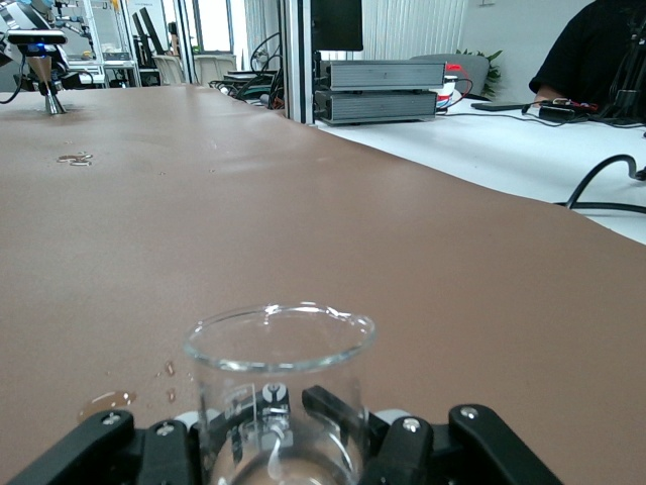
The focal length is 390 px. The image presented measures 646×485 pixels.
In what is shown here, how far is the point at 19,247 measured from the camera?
292mm

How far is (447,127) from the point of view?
0.78 m

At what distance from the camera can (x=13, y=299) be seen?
23.1 centimetres

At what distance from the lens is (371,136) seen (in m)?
0.70

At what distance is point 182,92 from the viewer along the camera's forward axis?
1367 millimetres

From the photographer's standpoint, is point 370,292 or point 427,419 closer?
point 427,419

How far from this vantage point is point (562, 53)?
100.6 centimetres

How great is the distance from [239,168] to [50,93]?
67.8cm

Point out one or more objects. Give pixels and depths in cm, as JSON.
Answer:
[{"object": "cup", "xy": [278, 388], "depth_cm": 13.1}]

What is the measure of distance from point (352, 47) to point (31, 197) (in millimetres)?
864

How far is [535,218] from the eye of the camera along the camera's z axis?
1.086 ft

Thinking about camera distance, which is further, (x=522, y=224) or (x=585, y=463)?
(x=522, y=224)

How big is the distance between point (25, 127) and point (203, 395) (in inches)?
33.32

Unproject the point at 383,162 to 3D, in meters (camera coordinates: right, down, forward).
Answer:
(0.073, -0.104, 0.498)

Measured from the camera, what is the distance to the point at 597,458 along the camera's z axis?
140 mm

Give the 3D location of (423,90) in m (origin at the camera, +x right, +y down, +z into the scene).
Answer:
(0.206, -0.324, 0.819)

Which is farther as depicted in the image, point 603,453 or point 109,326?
point 109,326

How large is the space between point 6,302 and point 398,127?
0.70 meters
